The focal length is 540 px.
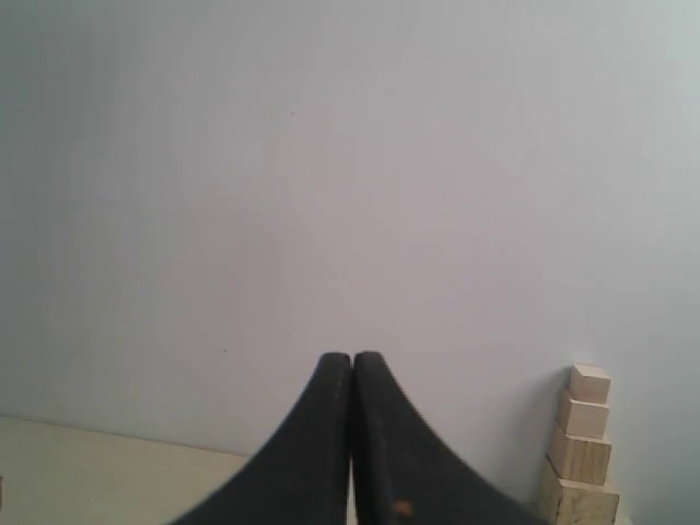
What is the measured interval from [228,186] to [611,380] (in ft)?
2.009

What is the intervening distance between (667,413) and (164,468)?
0.726 meters

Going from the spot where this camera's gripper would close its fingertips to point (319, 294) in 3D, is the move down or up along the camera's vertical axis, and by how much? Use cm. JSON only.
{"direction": "down", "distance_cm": 4.7}

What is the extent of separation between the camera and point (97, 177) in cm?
80.5

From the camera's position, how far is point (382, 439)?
0.082m

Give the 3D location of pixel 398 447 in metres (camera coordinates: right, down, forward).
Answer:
(0.007, 0.030, 0.079)

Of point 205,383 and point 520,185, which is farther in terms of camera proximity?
point 205,383

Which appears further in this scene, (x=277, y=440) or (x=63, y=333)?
(x=63, y=333)

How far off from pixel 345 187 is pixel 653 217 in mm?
417

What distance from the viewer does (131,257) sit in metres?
0.818

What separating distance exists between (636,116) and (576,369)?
35.0 centimetres

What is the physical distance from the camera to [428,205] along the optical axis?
0.758 meters

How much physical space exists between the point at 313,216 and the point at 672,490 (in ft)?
2.148

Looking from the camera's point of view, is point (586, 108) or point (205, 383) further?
point (205, 383)

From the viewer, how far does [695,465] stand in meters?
0.778

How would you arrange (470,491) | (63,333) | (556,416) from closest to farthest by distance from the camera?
(470,491), (556,416), (63,333)

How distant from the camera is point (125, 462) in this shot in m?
0.801

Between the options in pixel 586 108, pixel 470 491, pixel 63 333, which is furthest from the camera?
pixel 63 333

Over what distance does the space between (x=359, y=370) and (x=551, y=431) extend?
0.782 m

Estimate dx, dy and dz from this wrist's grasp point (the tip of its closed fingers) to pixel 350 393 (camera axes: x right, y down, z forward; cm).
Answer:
(-0.1, -0.6, -2.2)

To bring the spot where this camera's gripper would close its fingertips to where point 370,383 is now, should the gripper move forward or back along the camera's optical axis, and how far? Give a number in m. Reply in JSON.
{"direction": "back", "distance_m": 0.020}

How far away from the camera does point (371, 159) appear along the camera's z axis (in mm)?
757

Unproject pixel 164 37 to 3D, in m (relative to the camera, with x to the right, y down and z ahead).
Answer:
(-0.258, -0.284, 0.763)

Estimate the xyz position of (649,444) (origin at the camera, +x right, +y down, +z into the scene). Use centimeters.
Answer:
(42.9, 29.2, 77.7)

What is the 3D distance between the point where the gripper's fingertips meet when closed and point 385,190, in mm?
652

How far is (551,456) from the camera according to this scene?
2.554 ft

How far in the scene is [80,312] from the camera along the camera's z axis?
33.12 inches
